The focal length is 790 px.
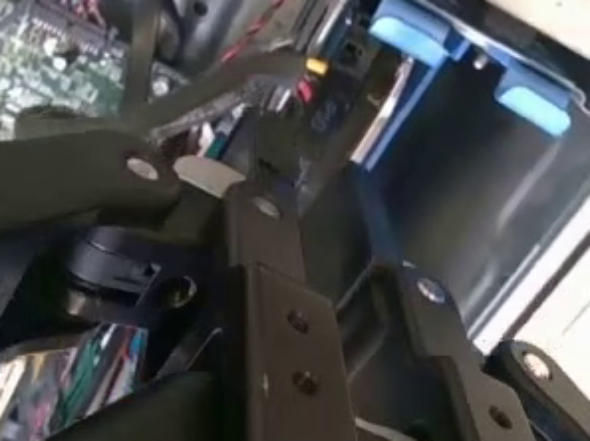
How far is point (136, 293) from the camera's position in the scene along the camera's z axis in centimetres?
10.8

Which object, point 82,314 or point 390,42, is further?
point 390,42

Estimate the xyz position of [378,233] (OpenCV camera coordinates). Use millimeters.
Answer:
(14, 2, 136)

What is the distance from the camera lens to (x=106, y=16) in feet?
1.005

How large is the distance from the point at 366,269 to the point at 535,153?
0.361 ft

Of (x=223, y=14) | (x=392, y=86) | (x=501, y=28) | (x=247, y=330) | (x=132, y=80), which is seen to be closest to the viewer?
(x=247, y=330)

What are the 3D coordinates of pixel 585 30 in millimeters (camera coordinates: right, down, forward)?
(56, -37, 153)

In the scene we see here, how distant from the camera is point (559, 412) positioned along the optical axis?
10.8cm

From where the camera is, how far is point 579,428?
10.6 centimetres

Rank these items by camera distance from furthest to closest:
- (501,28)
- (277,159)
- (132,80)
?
(132,80) → (501,28) → (277,159)

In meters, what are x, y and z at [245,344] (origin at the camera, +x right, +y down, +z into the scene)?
(-0.005, 0.013, 0.084)

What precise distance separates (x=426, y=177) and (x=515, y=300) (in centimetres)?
8.0

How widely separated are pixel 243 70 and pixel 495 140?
10.3 centimetres

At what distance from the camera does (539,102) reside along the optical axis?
0.168 metres

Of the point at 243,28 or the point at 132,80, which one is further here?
the point at 243,28

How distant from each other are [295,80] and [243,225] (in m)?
0.068

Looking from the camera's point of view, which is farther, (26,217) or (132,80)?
(132,80)

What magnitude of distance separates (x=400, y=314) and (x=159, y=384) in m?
0.042

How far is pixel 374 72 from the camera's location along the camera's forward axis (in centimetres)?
17.8

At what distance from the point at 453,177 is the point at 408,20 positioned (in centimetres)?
9.9

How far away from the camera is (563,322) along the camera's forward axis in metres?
0.387

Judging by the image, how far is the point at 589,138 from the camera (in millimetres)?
190

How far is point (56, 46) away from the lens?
12.35 inches
